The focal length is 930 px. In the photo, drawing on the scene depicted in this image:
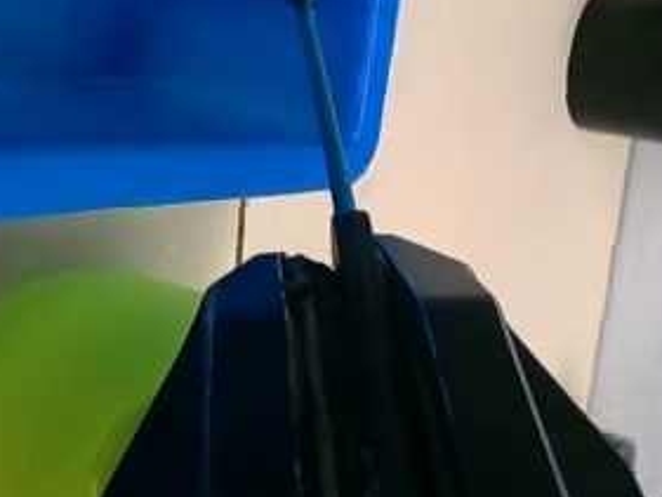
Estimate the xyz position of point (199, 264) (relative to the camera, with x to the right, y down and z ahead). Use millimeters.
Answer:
(-41, 5, 285)

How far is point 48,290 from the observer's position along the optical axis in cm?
22.3

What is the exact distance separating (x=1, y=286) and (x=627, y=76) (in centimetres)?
33.3

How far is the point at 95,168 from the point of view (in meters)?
0.17

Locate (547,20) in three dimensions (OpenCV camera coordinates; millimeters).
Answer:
(103, -110, 443)

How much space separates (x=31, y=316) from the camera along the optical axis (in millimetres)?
215

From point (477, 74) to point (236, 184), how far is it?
9.27 inches

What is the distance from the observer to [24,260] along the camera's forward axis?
229 mm

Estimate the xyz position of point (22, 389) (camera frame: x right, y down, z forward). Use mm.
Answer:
(-67, 31, 199)

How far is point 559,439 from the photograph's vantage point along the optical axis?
6.5 centimetres

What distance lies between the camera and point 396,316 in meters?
0.07

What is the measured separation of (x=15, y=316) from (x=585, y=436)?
0.580 ft

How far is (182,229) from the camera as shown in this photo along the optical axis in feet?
0.90

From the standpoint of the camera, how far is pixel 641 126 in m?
0.46

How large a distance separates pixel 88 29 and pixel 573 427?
7.33 inches

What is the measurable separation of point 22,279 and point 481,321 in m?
0.18

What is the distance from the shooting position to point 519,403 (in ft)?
0.22

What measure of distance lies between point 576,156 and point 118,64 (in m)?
0.34
